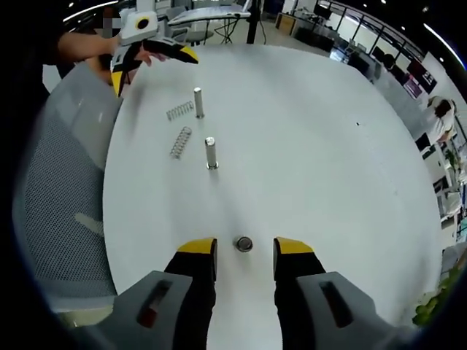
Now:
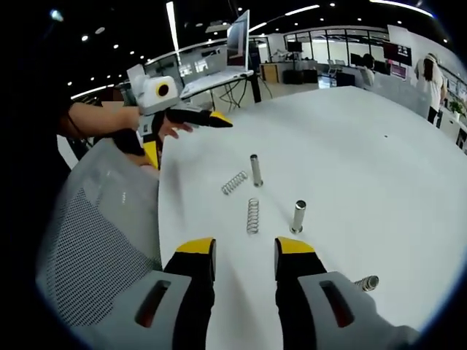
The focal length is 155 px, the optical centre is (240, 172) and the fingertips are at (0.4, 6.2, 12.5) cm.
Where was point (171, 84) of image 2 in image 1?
[152, 18]
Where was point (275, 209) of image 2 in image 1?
[203, 143]
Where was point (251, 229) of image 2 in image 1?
[174, 153]
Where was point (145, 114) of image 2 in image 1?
[122, 44]
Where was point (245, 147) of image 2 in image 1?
[211, 82]
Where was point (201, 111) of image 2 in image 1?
[174, 45]
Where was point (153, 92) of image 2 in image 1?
[133, 26]
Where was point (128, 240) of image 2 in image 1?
[87, 153]
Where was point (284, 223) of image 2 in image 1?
[204, 157]
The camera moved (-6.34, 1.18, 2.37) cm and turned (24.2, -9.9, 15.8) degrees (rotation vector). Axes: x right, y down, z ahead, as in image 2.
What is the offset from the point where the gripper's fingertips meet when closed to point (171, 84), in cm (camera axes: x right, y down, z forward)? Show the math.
Same point in image 1: (152, 18)
Lens distortion: too large to triangulate
Depth ~ 22.1 cm
Right of the camera ~ -12.0 cm
Down from the camera ~ -15.6 cm
From the fingertips = (right, down, depth) - fingertips = (-12.0, -15.6, 22.1) - (0.4, 6.2, 12.5) = (-12.4, -21.8, 9.6) cm
Between the fingers? no
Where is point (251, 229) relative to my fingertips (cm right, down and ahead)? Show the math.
Same point in image 1: (174, 153)
Lens distortion: too large to triangulate
Depth ~ 20.0 cm
Right of the camera ~ 1.6 cm
Down from the camera ~ 7.7 cm
From the fingertips = (right, down, depth) - fingertips = (1.6, 7.7, 20.0) - (0.4, 6.2, 12.5) = (1.2, 1.5, 7.5) cm
Between the fingers? no
